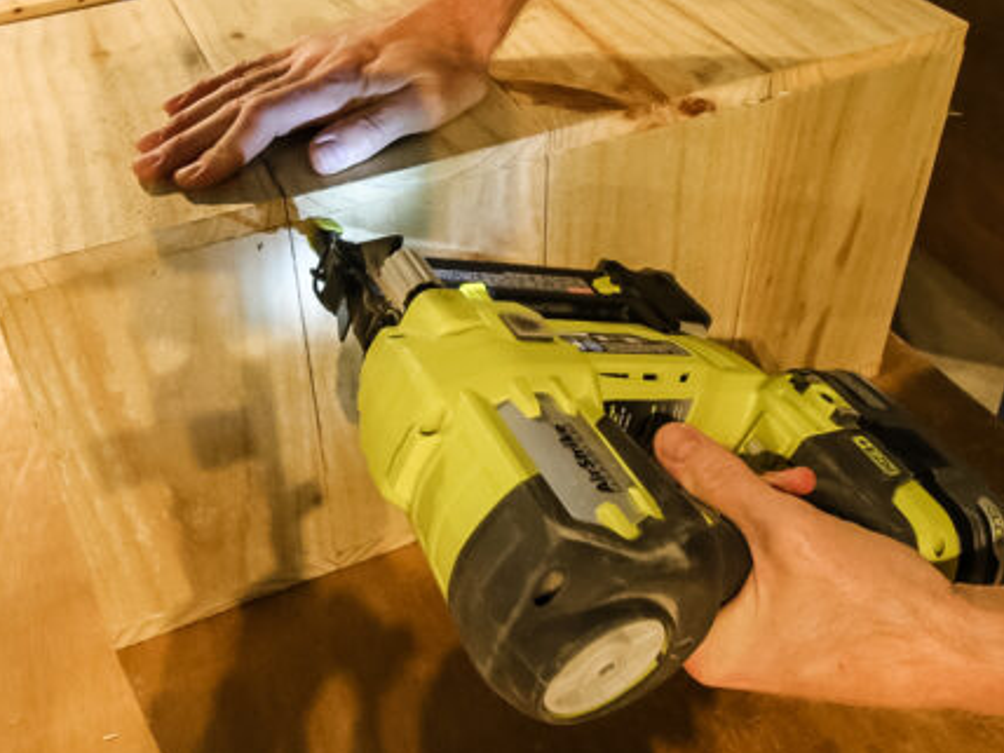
viewer distance to the nail gun (metres) ... 0.492
3D dist the wooden planter box located at column 557, row 163 to the nail gun located at column 578, row 460 (metres) ... 0.183
measured depth of the wooden planter box (metres) ... 0.627
the spot at pixel column 34, row 547 depth beyond the spot at pixel column 116, row 310 (metres) ... 0.164
estimated depth of the spot at pixel column 188, row 374 (metres) ... 0.608
the spot at pixel column 3, row 714 depth value (metres) ... 0.668
